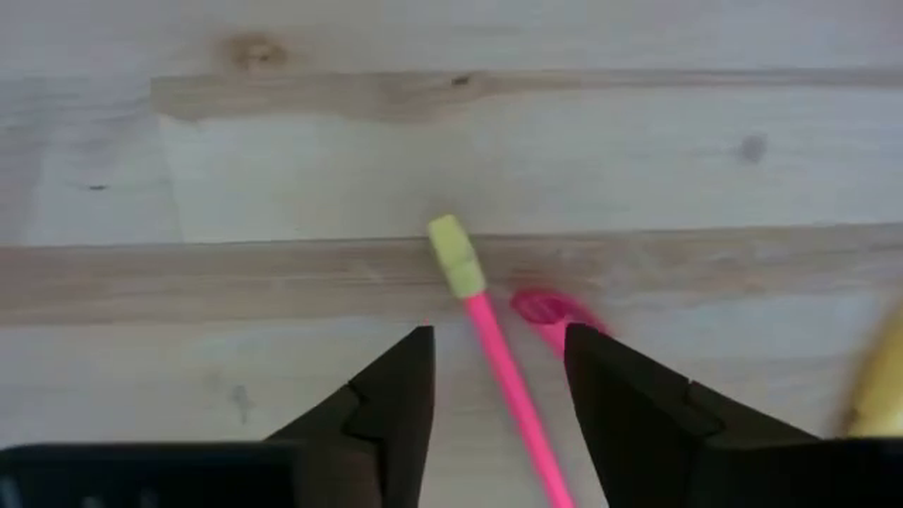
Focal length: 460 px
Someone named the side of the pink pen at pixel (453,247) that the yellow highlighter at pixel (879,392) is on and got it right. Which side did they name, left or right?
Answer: right
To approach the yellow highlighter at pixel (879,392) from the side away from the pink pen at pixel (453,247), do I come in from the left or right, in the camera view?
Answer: right
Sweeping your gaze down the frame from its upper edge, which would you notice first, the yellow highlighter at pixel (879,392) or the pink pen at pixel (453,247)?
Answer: the pink pen
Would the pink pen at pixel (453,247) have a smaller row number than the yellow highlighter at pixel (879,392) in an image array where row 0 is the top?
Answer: yes
